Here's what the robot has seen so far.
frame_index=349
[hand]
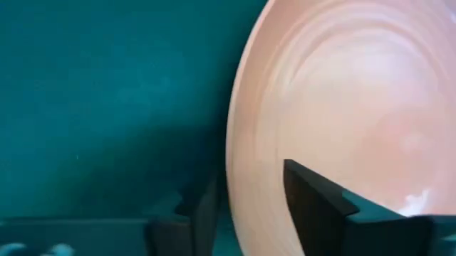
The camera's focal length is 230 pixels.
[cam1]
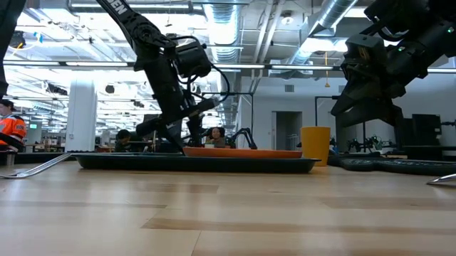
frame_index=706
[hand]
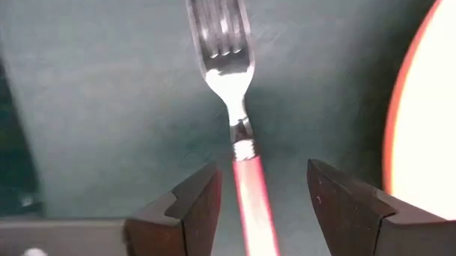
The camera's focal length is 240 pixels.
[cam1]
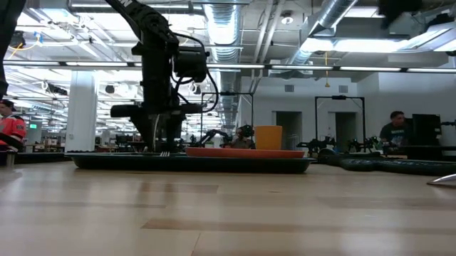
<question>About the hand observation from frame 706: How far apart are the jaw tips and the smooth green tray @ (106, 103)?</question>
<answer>9.2 centimeters</answer>
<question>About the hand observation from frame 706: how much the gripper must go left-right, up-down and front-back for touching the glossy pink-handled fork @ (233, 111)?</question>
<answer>Left: 1.4 centimeters, up: 1.9 centimeters, forward: 2.8 centimeters</answer>
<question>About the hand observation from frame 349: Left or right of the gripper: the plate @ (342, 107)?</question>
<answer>Right</answer>
